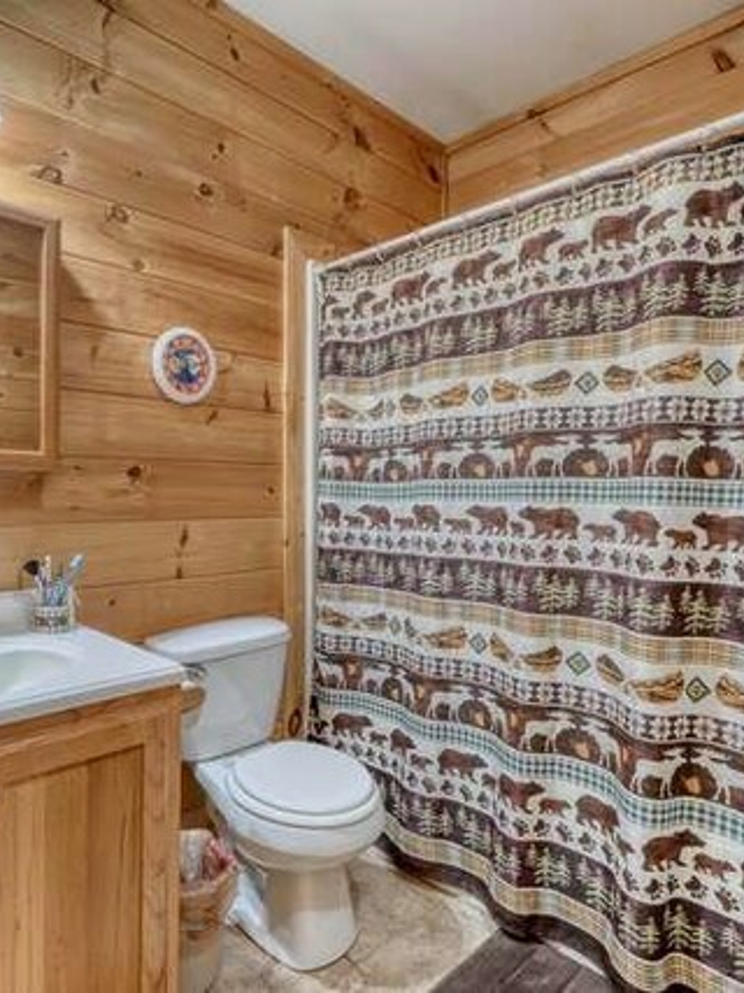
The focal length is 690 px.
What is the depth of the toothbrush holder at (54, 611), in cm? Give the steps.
Endpoints: (31, 610), (78, 610)
Physical size: about 11.0 cm
Size in pixels = 78 - 31 = 47 px
Depth = focal length * physical size / size in pixels = 690 * 11.0 / 47 = 161.5 cm
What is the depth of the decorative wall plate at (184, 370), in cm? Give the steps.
Endpoints: (184, 326), (184, 405)
Physical size: about 23.0 cm
Size in pixels = 405 - 326 = 79 px
Depth = focal length * physical size / size in pixels = 690 * 23.0 / 79 = 200.9 cm
